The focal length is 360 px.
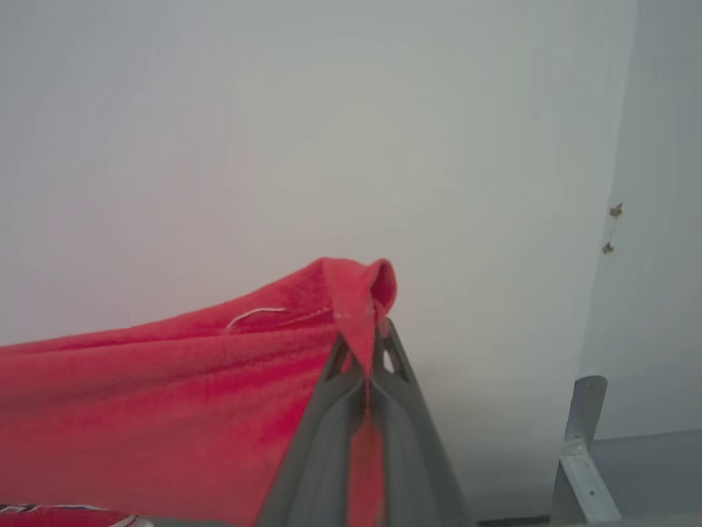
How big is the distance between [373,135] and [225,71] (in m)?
0.092

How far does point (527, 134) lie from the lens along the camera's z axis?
0.221 meters

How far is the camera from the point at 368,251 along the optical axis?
0.880 ft

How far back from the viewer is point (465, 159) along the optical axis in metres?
0.231

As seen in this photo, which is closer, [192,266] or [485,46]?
[485,46]

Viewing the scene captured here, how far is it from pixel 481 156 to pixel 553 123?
0.044 meters

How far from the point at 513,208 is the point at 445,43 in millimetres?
111

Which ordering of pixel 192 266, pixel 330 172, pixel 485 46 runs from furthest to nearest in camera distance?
1. pixel 192 266
2. pixel 330 172
3. pixel 485 46

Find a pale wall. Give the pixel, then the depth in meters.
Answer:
(262, 146), 0.237 meters

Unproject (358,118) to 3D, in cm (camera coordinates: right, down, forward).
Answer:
(0.5, -8.7, 22.5)

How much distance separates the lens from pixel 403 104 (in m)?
0.218

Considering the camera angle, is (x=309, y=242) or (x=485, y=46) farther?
(x=309, y=242)

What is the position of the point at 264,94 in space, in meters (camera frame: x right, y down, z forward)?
(-0.051, -0.099, 0.222)

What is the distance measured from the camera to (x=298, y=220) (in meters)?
0.261

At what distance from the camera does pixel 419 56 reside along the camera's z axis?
0.206 meters

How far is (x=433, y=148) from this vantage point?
0.229 m

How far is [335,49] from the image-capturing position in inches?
8.17

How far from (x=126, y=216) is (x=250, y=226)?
0.296 feet
